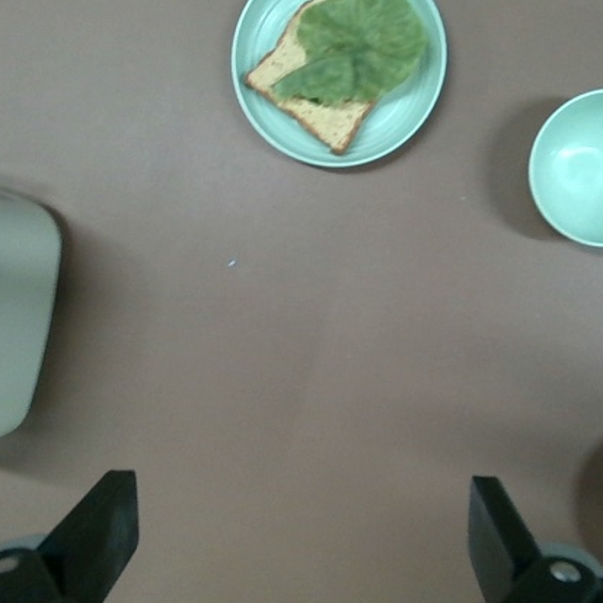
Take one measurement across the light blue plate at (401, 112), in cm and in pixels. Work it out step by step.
True size ≈ 20.0 cm
Edge pixels: (232, 57), (446, 57)
Size in pixels = 446 - 232 = 214 px
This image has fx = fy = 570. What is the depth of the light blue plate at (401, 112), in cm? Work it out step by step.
Depth = focal length * true size / size in pixels = 570 * 20.0 / 214 = 53.3 cm
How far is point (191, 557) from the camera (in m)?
0.59
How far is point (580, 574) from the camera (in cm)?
10.3
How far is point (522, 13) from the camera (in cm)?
52.7
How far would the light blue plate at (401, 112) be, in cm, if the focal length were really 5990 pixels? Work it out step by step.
Depth = focal length * true size / size in pixels = 5990 * 20.0 / 214 = 559.8 cm
